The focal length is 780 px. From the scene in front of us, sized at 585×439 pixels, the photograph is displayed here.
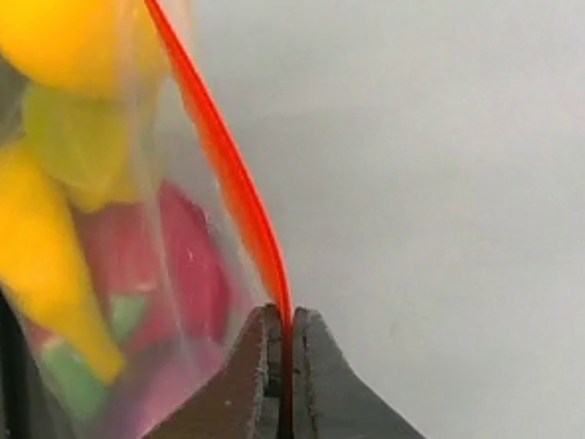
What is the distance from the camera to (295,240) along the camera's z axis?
428 millimetres

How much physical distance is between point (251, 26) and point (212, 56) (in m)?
0.03

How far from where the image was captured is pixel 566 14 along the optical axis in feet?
1.60

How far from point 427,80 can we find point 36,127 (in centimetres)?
25.1

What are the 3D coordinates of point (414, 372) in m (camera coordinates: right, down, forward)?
(0.064, 0.081, 0.408)

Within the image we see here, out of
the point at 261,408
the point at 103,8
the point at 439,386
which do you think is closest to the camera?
the point at 261,408

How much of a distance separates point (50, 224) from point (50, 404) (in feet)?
0.44

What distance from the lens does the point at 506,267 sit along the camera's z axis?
0.43 metres

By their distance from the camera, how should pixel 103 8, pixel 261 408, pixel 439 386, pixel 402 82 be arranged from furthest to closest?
pixel 402 82 → pixel 439 386 → pixel 103 8 → pixel 261 408

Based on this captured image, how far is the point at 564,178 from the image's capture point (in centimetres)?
45.1

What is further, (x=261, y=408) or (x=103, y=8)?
(x=103, y=8)

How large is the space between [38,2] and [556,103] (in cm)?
32.3

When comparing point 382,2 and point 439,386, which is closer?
point 439,386

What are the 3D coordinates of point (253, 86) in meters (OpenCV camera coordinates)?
(-0.023, -0.078, 0.459)

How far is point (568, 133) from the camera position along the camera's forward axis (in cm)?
46.1

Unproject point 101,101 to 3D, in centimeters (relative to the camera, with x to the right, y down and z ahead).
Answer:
(-7.1, -4.3, 28.8)

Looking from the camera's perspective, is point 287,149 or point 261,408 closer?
point 261,408

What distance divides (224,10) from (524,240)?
22.5 centimetres

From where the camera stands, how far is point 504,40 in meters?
0.48

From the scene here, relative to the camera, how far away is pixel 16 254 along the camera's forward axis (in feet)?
0.97

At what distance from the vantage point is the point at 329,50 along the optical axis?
470 millimetres

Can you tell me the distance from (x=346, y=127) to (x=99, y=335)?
0.21 meters

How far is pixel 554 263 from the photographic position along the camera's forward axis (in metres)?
0.43
